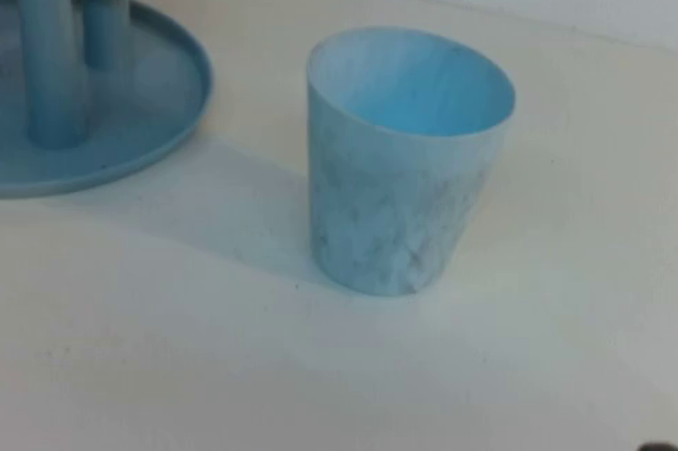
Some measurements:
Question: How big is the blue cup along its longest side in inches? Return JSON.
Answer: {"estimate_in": 4.3}

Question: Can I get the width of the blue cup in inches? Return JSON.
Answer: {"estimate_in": 2.8}

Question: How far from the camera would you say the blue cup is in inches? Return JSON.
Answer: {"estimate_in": 14.3}

